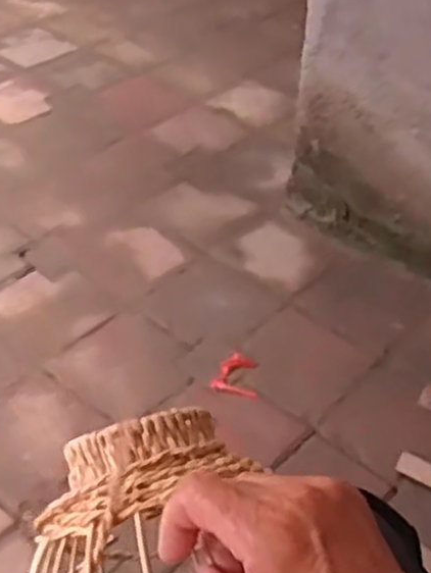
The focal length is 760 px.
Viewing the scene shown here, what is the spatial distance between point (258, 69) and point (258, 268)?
71.3cm

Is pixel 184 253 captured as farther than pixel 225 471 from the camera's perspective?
Yes

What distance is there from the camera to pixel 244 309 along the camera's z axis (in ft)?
4.544

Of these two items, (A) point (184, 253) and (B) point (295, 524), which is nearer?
(B) point (295, 524)

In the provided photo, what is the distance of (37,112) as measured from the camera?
1853 millimetres

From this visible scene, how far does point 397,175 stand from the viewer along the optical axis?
1406 mm

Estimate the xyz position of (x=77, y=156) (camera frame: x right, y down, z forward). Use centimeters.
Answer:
(-30.3, -28.4, 171.3)

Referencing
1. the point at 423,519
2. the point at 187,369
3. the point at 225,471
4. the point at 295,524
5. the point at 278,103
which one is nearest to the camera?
the point at 295,524

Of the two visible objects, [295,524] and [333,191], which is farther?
[333,191]

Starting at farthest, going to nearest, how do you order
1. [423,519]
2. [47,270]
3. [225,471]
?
[47,270] → [423,519] → [225,471]

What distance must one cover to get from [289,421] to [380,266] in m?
0.475

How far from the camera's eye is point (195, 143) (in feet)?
5.848

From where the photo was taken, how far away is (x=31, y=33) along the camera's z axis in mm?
2242

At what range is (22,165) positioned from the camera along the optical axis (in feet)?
5.458

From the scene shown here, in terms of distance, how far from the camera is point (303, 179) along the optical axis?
155.2 centimetres

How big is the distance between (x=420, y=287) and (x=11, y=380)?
77.9cm

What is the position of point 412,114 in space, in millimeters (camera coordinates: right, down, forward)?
(343, -298, 1340)

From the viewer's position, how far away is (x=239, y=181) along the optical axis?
5.577ft

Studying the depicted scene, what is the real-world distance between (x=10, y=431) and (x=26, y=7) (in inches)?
64.86

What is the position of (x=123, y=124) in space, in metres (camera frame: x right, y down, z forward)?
(-0.214, -0.376, 1.823)

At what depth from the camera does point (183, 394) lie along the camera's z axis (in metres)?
1.206

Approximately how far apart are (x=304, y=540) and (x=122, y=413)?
2.989 ft

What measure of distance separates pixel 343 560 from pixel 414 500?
87.8 cm
